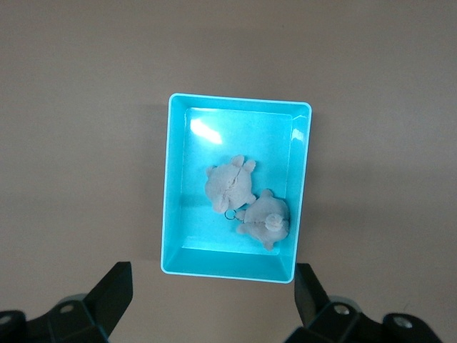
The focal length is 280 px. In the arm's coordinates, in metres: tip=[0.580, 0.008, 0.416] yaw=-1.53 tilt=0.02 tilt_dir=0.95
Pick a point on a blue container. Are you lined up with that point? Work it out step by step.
Blue container: at (211, 128)
Where the gripper would land: (229, 193)
Gap right in the picture ≈ -0.035 m
Gap up in the picture ≈ 0.127 m
Picture right, in the arm's axes = (cos(yaw), sin(yaw)) = (cos(-1.53), sin(-1.53)) = (0.041, -0.999)
Picture up, in the arm's axes = (-sin(yaw), cos(yaw)) = (0.999, 0.041)
Move = gap right · picture right + gap up · picture up = -0.035 · (0.041, -0.999) + 0.127 · (0.999, 0.041) = (0.125, 0.040) m
Target = tip + move = (0.580, 0.008) + (0.125, 0.040) = (0.705, 0.048) m
Length of the move = √(0.125² + 0.040²) = 0.131 m
Lined up (within 0.02 m)? 0.131 ≥ 0.02, so no
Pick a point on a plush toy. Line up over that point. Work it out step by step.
Plush toy: at (227, 187)
Where the gripper would land: (229, 193)
Gap right in the picture ≈ -0.004 m
Gap up in the picture ≈ 0.011 m
Picture right, in the arm's axes = (cos(yaw), sin(yaw)) = (cos(-1.53), sin(-1.53)) = (0.041, -0.999)
Picture up, in the arm's axes = (-sin(yaw), cos(yaw)) = (0.999, 0.041)
Move = gap right · picture right + gap up · picture up = -0.004 · (0.041, -0.999) + 0.011 · (0.999, 0.041) = (0.011, 0.004) m
Target = tip + move = (0.580, 0.008) + (0.011, 0.004) = (0.591, 0.012) m
Length of the move = √(0.011² + 0.004²) = 0.012 m
Lined up to begin with (within 0.02 m)? 0.012 < 0.02, so yes
